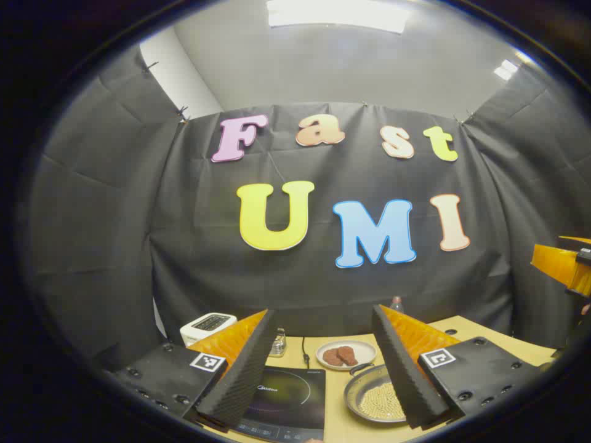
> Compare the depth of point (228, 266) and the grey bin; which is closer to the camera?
not in frame
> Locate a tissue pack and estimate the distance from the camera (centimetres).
not in the image
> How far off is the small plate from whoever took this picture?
50.8 cm
